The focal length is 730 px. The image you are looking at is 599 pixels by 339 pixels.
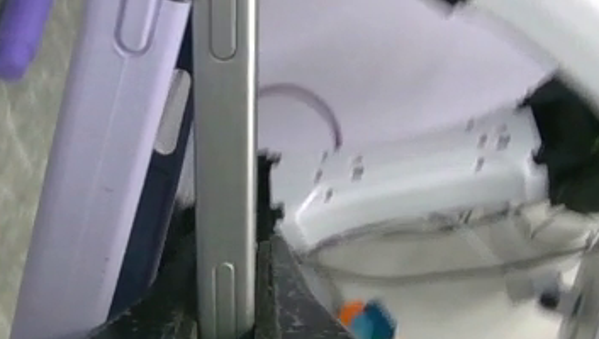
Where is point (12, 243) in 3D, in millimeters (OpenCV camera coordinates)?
(-198, 51, 497)

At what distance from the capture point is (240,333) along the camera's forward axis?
0.314ft

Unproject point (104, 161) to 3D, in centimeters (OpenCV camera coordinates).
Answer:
(-2.5, -0.1, 9.3)

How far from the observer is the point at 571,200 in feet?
1.654

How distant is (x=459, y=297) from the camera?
1.245m

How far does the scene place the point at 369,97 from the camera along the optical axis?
0.845m

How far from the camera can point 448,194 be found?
20.43 inches

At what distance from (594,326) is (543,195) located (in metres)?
0.314

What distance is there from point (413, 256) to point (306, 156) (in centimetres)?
44.0

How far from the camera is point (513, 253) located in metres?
0.920

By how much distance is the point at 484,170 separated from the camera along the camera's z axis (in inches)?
19.96

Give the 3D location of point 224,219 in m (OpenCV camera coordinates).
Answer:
(-0.010, 0.007, 0.096)

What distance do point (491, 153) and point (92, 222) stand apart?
0.444m

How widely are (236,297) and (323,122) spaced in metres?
0.782

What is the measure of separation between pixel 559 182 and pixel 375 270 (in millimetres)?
506

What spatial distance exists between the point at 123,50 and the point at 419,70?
0.748 metres

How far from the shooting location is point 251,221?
9.7 centimetres

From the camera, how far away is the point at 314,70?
2.732 ft
